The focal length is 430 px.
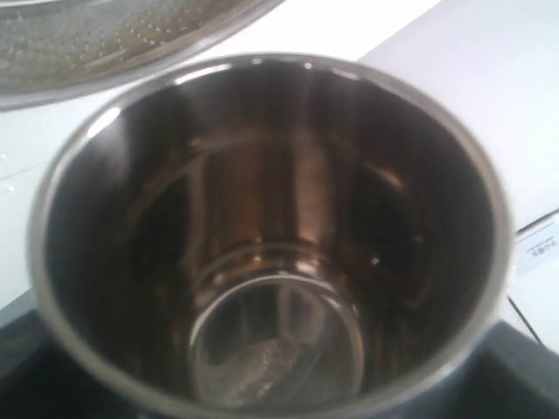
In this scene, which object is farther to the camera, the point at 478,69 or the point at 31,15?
the point at 478,69

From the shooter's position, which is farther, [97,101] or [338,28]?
[338,28]

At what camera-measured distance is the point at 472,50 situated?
0.86m

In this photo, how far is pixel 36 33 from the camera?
0.631 feet

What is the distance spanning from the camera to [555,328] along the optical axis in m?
0.82

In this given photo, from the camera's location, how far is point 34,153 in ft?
0.92

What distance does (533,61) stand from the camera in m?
0.84

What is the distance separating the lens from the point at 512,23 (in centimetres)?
84.4

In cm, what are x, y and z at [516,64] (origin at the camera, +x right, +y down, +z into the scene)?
(46.1, -24.7, 84.3)

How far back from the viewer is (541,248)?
2.725 ft

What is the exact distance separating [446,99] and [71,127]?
2.533 feet

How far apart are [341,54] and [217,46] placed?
7.84 inches

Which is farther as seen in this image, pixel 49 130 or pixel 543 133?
pixel 543 133

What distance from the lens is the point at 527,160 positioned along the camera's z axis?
0.84 metres

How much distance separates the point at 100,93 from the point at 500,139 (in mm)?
801

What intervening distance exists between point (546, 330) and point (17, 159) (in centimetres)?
91.6

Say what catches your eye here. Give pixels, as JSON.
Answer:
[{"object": "steel cup", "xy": [279, 219]}]

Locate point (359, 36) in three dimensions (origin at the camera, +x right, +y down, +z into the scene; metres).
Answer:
(0.083, -0.160, 0.445)
